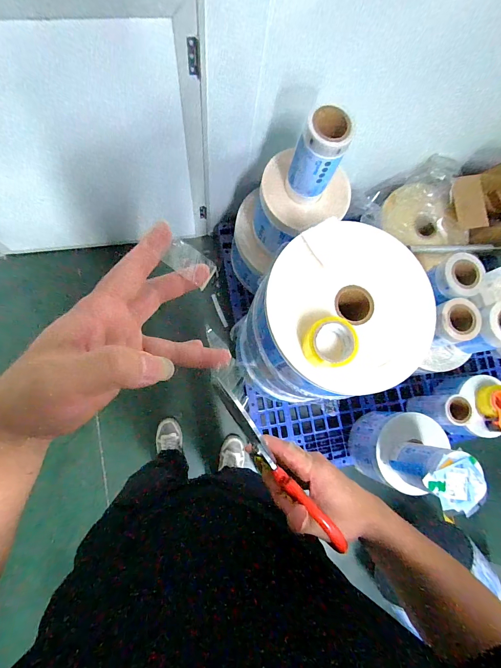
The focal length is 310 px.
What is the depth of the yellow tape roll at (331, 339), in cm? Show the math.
Endpoints: (301, 342), (358, 342)
Real span ≈ 11.8 cm
Span in the image = 358 − 301 = 57 px
Depth = focal length × real span / span in the image = 310 × 11.8 / 57 = 64.2 cm
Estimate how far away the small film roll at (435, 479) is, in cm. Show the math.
Endpoints: (404, 443), (482, 504)
Real span ≈ 29.1 cm
Span in the image = √((482 − 404)² + (504 − 443)²) = 99 px
Depth = focal length × real span / span in the image = 310 × 29.1 / 99 = 91.1 cm
